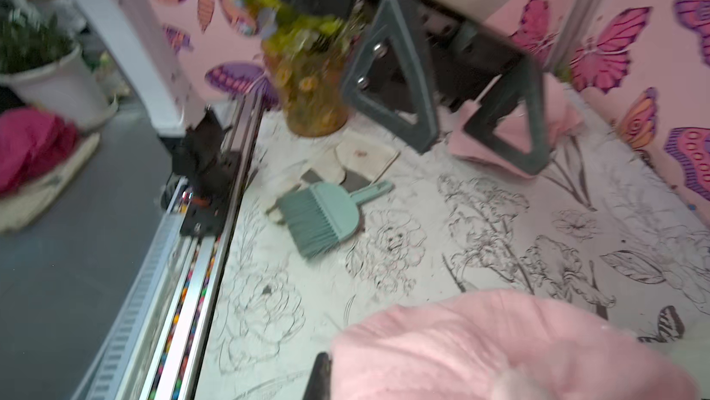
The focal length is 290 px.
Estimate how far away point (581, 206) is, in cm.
45.1
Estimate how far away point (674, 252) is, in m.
0.391
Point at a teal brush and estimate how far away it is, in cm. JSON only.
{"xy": [322, 215], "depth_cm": 46.4}
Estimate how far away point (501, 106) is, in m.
0.219
